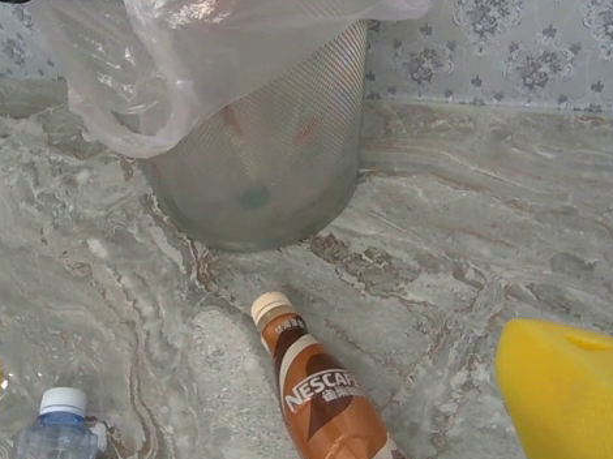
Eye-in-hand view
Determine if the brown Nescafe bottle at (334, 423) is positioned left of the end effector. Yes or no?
No
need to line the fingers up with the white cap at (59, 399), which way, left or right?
Left!
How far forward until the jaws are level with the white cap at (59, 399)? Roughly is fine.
Approx. 18 cm.
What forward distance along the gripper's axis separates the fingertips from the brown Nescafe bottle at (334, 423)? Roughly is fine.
About 14 cm along the axis.
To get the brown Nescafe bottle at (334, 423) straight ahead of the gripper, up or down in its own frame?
You'd move down.
